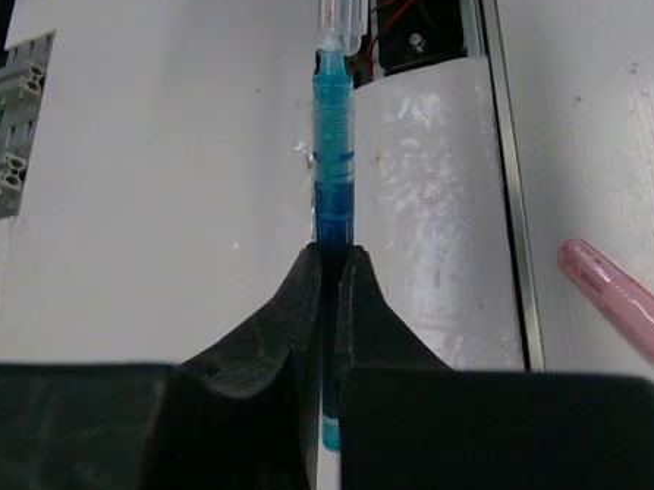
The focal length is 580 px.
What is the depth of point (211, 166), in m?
0.520
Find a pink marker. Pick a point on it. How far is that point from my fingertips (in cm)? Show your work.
Where the fingertips would meet: at (336, 262), depth ≈ 14.9 cm
Pink marker: at (644, 320), depth ≈ 32.0 cm
Ahead = object depth − fingertip depth = 32.0 − 14.9 = 17.1 cm
Right of the fingertips ≈ 16.6 cm
Down from the fingertips ≈ 5.5 cm
Total distance = √(ahead² + right² + down²) = √(17.1² + 16.6² + 5.5²) = 24.5 cm
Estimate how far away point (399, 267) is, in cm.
40.7
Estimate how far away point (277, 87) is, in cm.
51.9
